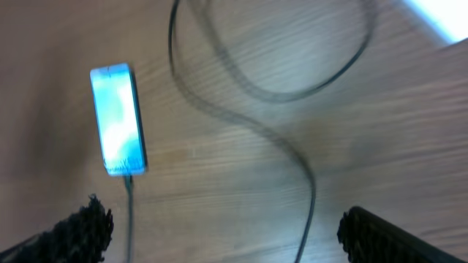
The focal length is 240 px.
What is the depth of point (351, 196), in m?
0.293
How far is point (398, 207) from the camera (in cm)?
28.0
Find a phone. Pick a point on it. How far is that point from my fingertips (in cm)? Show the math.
Where the fingertips would meet: pixel (231, 217), depth ≈ 9.5 cm
Phone: pixel (112, 79), depth ≈ 35.6 cm
Forward = object depth - fingertip depth = 35.6 - 9.5 = 26.1 cm
Right of the fingertips ≈ -17.9 cm
Down from the fingertips ≈ -11.1 cm
Distance = sqrt(forward^2 + right^2 + down^2) = sqrt(26.1^2 + (-17.9)^2 + (-11.1)^2) = 33.5 cm
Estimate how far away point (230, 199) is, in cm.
33.7
